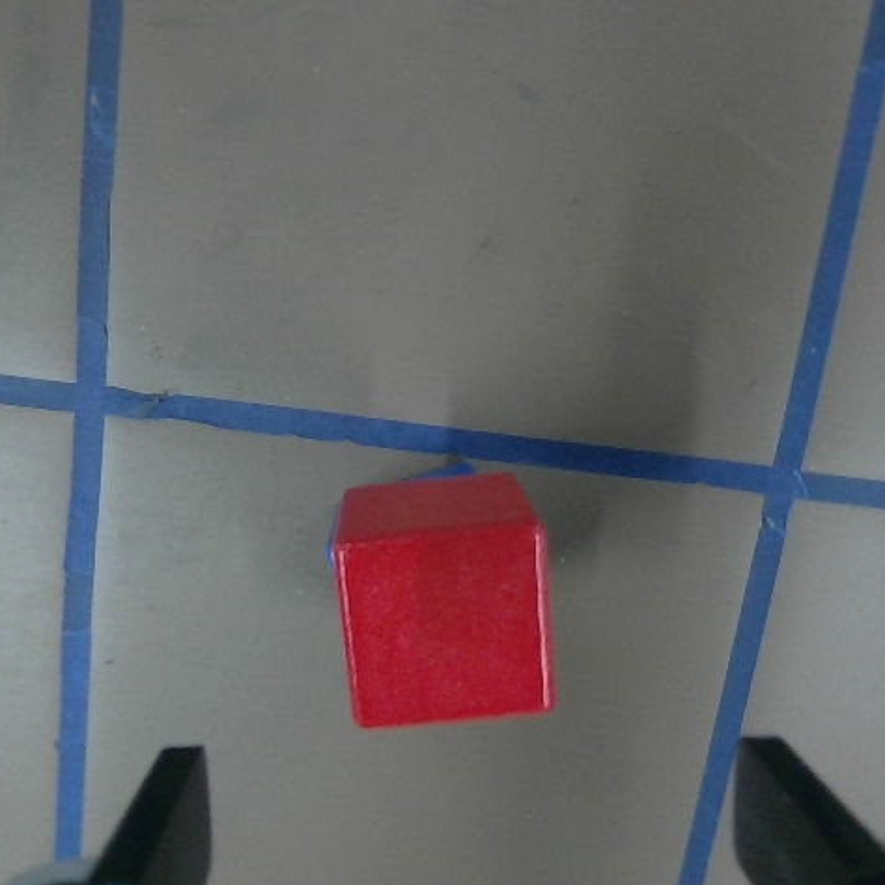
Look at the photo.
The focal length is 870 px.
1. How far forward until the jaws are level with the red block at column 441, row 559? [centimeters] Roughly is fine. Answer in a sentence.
In the pointing direction, the distance still to close between the jaws and the red block at column 441, row 559 is 5 centimeters.
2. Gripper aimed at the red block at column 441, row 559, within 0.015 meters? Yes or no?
No.
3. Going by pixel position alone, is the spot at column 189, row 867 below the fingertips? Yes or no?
Yes.
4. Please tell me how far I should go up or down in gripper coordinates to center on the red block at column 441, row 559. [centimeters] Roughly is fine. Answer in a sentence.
The gripper's vertical error to the red block at column 441, row 559, expressed in its own frame, is 3 centimeters up.
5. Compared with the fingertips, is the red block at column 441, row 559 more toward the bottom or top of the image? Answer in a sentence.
The red block at column 441, row 559 is closer to the top edge than the fingertips.
